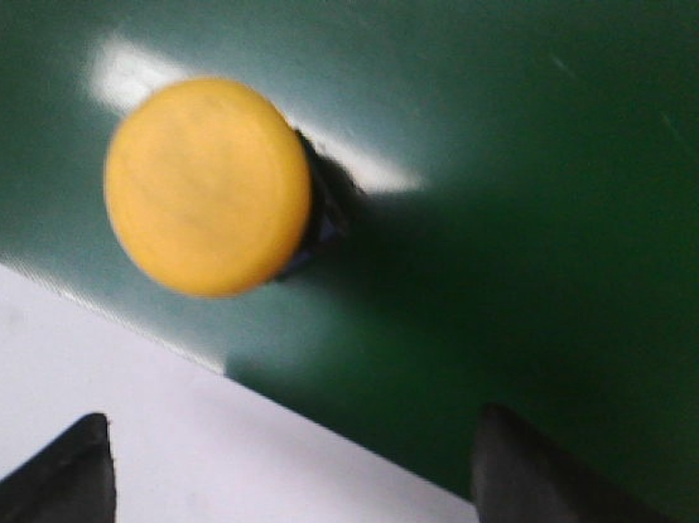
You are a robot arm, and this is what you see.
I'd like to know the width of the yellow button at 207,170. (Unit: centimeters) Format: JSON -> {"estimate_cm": 3.5}
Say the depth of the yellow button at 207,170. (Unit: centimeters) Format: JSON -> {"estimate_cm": 10.1}
